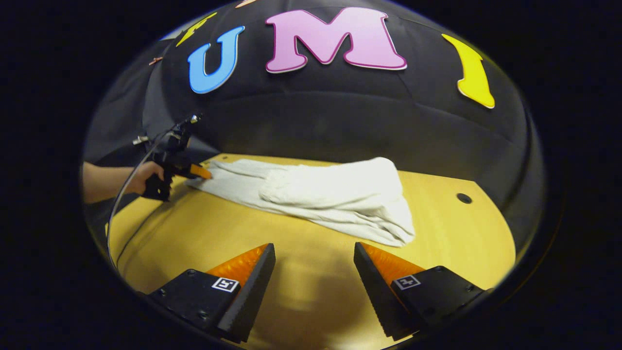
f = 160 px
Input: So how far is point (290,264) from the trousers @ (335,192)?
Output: around 6.4 in
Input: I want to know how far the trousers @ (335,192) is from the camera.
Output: around 11.1 in
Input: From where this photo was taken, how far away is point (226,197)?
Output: around 13.2 in
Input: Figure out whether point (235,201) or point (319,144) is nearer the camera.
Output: point (235,201)
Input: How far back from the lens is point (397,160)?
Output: around 14.9 in
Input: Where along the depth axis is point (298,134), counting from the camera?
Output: around 16.9 in
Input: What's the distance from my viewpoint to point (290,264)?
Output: around 7.2 in
